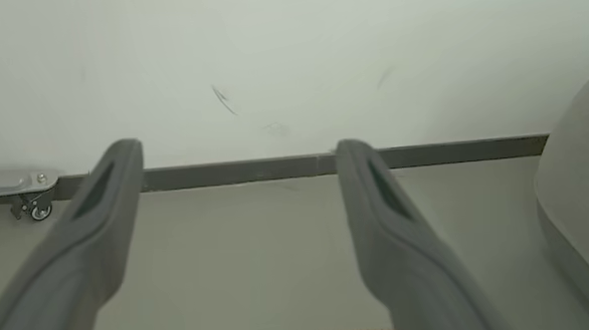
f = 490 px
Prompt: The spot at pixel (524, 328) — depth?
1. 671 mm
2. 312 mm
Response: 1.

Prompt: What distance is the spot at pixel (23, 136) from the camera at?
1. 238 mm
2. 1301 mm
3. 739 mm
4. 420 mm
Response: 3.

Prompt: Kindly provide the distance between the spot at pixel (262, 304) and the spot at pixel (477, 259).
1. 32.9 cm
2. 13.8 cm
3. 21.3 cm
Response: 1.

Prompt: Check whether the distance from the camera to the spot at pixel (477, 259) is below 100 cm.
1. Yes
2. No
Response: 1.

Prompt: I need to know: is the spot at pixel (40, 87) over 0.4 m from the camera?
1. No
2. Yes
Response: 2.

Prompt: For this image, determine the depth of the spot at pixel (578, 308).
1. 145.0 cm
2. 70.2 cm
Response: 2.

